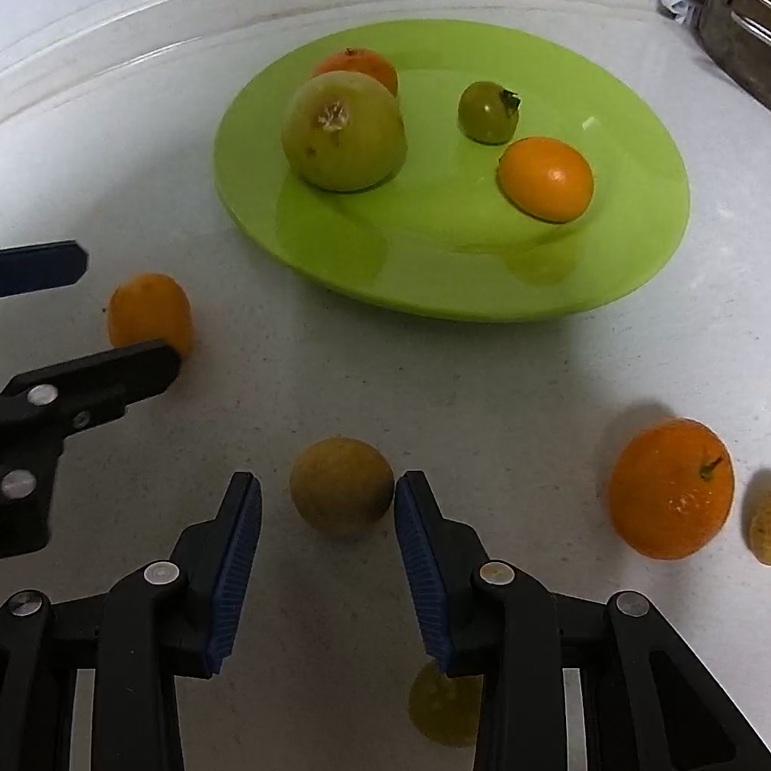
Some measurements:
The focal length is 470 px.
Prompt: Measure the width of the small yellow fruit @ column 340, row 478 from the image. Measure in centimetres. Round it.
Response: 3 cm

Prompt: Which one's nearer, the small yellow fruit @ column 340, row 478 or the green plate @ column 433, row 241?
Response: the small yellow fruit

